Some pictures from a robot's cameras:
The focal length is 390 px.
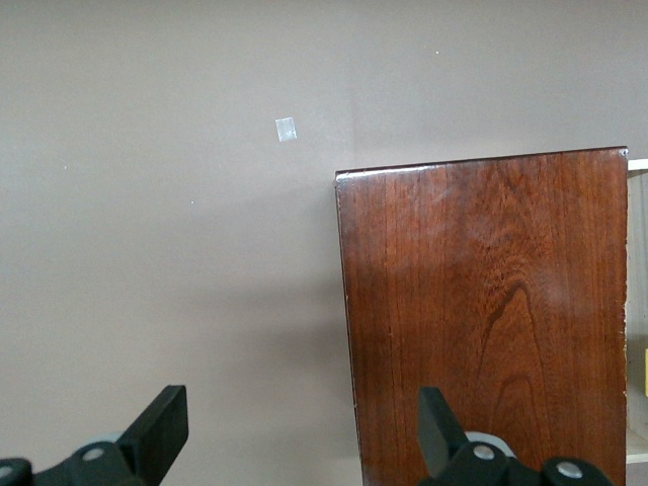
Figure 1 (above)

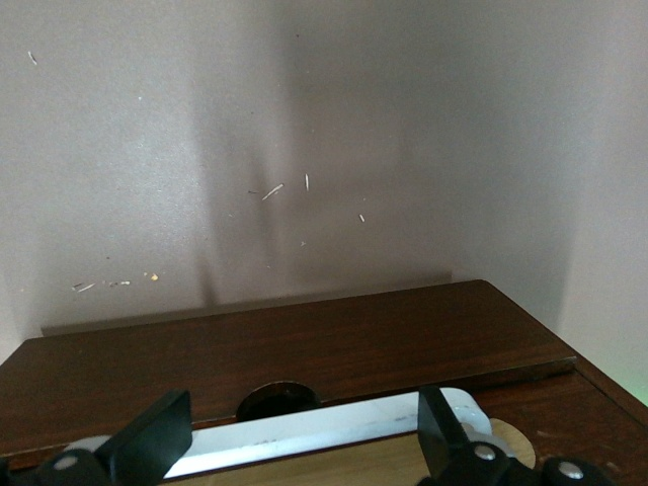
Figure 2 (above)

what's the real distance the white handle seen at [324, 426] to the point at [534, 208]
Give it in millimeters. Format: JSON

{"estimate_mm": 243}

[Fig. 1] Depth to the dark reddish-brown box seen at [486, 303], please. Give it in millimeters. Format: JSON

{"estimate_mm": 358}

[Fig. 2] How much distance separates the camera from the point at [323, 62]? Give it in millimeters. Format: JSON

{"estimate_mm": 239}

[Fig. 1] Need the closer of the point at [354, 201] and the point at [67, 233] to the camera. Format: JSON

{"estimate": "point at [354, 201]"}

